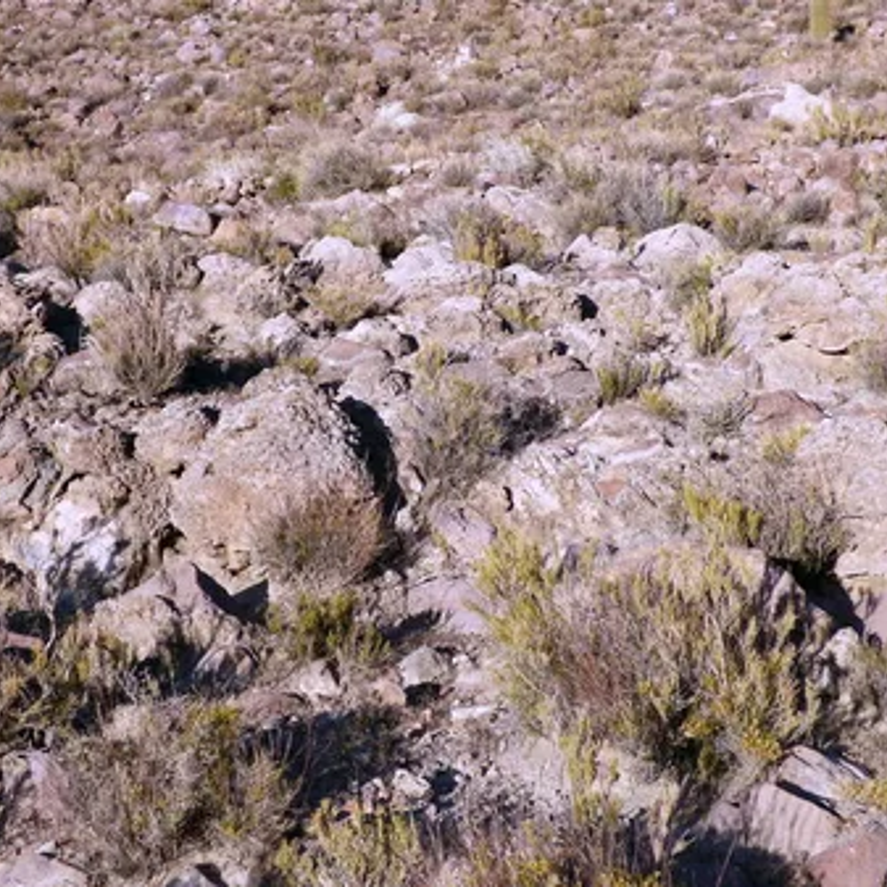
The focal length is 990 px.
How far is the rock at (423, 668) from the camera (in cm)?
359.8
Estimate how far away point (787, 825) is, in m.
2.740
